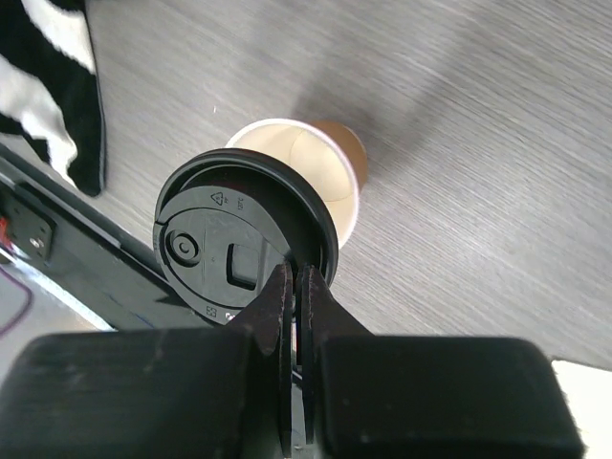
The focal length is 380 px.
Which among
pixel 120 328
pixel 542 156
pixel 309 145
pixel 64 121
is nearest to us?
pixel 542 156

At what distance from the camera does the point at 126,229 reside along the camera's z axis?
1.316ft

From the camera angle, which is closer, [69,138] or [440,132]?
[440,132]

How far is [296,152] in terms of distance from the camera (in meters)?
0.302

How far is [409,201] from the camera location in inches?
11.27

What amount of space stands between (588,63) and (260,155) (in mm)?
208

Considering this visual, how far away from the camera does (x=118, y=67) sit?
32.8cm

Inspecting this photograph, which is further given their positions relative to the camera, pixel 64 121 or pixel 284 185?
pixel 64 121

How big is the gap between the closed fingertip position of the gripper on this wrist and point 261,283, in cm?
2.1

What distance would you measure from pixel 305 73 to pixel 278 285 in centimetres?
20.7

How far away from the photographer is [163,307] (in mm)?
426

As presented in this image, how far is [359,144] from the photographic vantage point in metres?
0.276

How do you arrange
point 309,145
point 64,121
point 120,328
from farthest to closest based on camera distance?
point 120,328, point 64,121, point 309,145

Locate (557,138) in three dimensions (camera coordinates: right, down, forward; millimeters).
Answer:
(161, -59, 239)

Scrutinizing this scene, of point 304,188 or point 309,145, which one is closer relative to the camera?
point 304,188

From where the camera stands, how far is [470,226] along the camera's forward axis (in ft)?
0.912

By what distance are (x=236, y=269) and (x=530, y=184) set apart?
21.0 cm

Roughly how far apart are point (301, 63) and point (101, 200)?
0.865 feet

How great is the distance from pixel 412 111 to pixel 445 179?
0.178 feet

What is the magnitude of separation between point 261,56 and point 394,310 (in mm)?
234

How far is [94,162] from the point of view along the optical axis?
364mm

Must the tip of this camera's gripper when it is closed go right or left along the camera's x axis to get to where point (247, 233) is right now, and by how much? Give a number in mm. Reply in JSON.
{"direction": "left", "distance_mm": 22}

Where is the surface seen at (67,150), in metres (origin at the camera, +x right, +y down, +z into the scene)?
(-0.233, -0.076, 0.360)

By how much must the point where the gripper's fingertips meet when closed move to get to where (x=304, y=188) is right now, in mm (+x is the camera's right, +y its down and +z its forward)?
(2, -34, 4)

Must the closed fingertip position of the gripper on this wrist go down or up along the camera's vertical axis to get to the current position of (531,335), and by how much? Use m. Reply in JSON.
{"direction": "down", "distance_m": 0.066}

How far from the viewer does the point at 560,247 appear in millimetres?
262

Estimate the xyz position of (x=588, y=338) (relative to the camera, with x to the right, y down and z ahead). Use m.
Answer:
(0.212, 0.083, 0.280)
